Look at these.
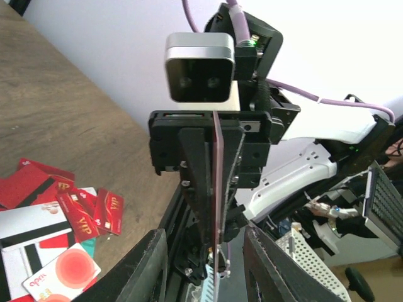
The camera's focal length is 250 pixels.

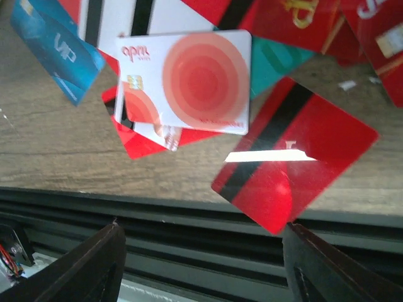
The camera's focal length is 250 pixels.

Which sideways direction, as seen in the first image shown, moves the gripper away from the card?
right
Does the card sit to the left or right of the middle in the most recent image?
right
